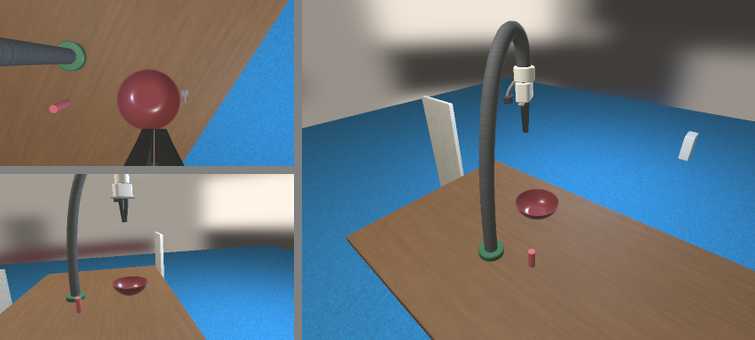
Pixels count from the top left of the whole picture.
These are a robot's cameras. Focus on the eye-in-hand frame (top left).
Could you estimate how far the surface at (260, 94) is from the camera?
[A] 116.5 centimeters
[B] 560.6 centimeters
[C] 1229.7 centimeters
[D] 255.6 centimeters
A
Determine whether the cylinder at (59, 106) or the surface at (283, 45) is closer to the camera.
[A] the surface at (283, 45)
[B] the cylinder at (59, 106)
B
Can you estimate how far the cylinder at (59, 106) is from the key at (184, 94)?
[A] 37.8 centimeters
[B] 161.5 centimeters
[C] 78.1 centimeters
A
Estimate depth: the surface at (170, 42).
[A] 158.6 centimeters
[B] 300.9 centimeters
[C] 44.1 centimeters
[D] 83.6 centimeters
C
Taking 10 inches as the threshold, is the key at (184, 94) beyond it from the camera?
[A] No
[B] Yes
B
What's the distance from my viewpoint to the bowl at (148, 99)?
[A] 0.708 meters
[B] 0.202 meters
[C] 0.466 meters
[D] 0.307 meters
C
